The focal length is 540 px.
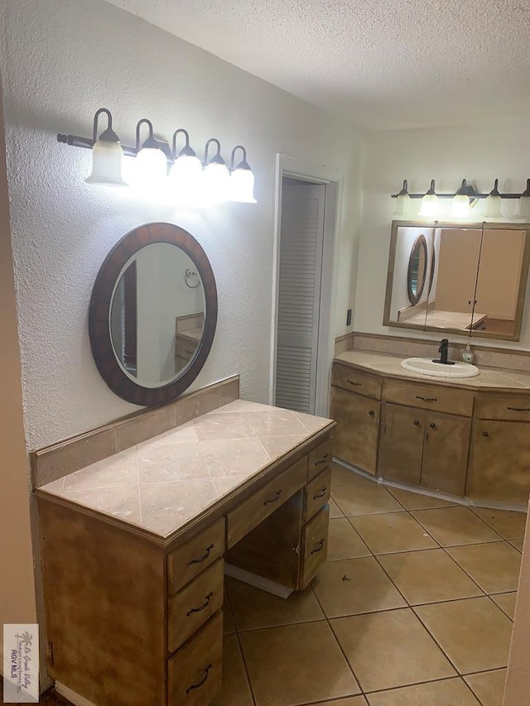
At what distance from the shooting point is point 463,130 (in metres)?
3.42

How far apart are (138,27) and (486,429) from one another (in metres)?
2.69

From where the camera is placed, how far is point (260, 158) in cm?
261

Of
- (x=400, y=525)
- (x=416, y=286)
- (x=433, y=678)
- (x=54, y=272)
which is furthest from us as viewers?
(x=416, y=286)

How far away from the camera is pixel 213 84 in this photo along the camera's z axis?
2258 millimetres

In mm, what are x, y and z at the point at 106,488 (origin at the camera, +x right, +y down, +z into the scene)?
(-506, 433, 1726)

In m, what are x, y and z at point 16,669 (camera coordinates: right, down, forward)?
(-0.87, 1.11, 1.90)

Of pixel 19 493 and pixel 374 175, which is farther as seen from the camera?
pixel 374 175

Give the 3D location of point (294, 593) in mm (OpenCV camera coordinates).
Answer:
(135, 1105, 2479)

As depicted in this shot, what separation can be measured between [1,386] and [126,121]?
99 cm

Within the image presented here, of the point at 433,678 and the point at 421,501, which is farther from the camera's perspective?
the point at 421,501

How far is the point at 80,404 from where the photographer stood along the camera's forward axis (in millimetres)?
1859

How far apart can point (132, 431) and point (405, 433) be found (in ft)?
6.38

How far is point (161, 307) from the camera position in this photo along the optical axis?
84.9 inches

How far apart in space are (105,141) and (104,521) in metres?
1.14

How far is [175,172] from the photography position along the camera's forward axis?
1981 mm

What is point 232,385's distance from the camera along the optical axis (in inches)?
104

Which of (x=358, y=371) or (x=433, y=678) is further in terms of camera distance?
(x=358, y=371)

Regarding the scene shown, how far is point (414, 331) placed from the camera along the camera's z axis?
150 inches

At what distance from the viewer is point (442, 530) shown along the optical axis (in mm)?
3043

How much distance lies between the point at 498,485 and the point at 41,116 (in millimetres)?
3032

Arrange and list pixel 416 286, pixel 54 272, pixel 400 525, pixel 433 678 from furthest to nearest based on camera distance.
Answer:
pixel 416 286 > pixel 400 525 > pixel 433 678 > pixel 54 272

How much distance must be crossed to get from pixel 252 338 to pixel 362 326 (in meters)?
1.46
